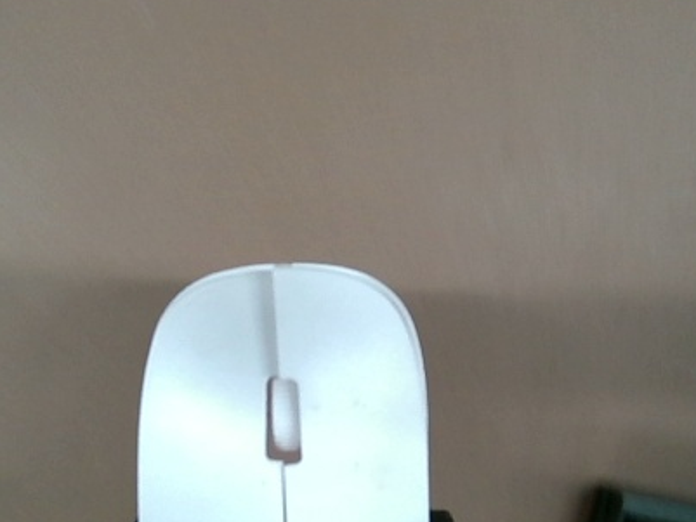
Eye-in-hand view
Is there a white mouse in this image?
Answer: Yes.
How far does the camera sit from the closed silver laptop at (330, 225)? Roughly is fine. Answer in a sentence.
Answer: The camera can't see the closed silver laptop from here.
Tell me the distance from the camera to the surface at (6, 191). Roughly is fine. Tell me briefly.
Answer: Around 19cm.
